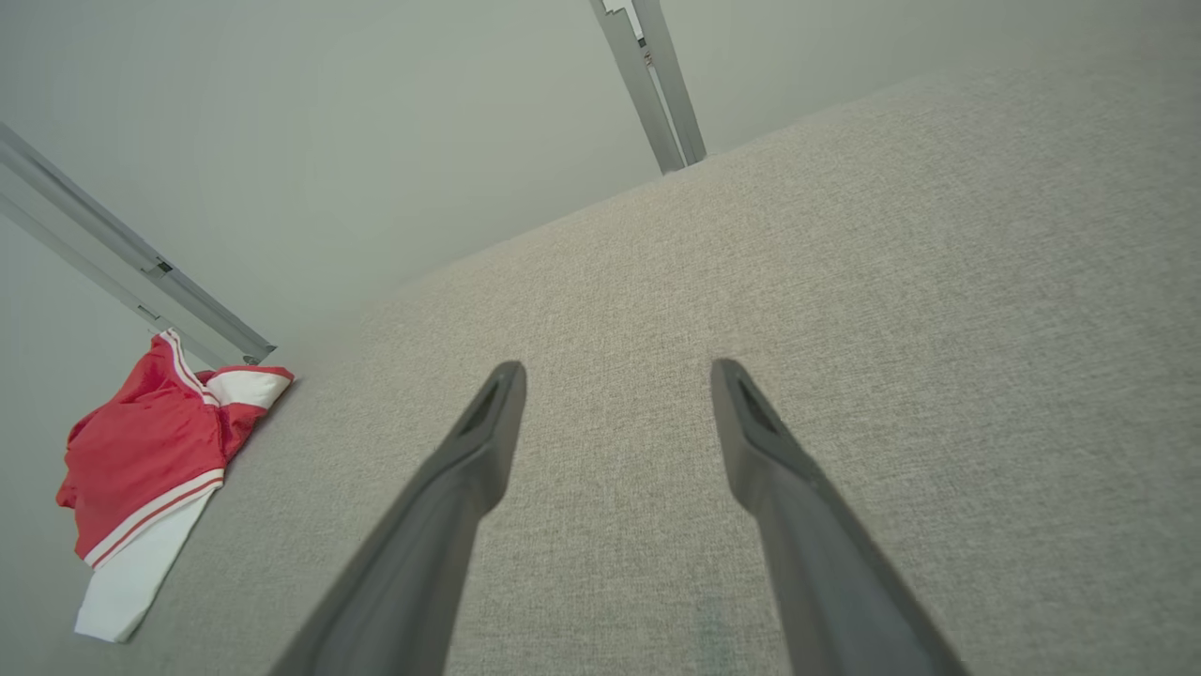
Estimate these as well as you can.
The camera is 18.6 cm above the tabletop.
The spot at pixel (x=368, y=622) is 14.1 cm above the tabletop.
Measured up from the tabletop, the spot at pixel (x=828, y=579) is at 11.1 cm.
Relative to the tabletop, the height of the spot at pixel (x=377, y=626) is 14.0 cm.
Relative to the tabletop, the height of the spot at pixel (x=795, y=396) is 0.0 cm.
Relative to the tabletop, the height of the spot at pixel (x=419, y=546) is 13.7 cm.
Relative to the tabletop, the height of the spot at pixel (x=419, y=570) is 13.7 cm.
